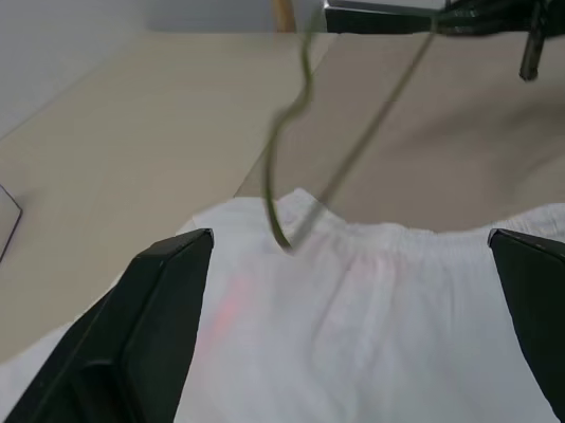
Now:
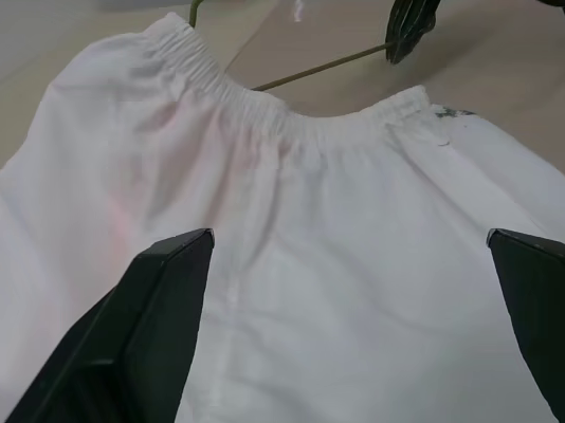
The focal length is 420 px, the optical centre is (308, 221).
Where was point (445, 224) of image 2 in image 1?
hidden
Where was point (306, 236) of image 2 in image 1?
[391, 347]
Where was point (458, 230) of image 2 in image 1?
hidden
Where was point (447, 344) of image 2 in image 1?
out of view
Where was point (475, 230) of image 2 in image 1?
out of view
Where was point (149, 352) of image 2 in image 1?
on the gripper
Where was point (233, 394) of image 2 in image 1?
out of view
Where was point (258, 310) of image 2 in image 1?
out of view
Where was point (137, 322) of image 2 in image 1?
on the gripper
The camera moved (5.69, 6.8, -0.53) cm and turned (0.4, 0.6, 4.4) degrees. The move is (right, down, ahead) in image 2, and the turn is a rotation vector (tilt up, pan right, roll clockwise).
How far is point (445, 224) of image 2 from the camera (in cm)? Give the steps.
Match in image 1: hidden, so can't triangulate
Estimated depth ≈ 25.9 cm
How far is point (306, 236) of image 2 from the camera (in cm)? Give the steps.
Match in image 1: (391, 347)
Lens distortion: small
With the camera's turn undone = (391, 347) rotated by (-0.4, -0.6, -4.4) degrees = (396, 343)
Disparity in y = 343 - 236 = 107 px
Pixels from centre = 343 - 221 = 122 px
Depth = (focal length · move down - pixels from centre · move ahead) / disparity = (420 · 6.8 - 122 · (-0.53)) / 107 = (2856 - (-64.66)) / 107 = 2920.66 / 107 = 27.3 cm
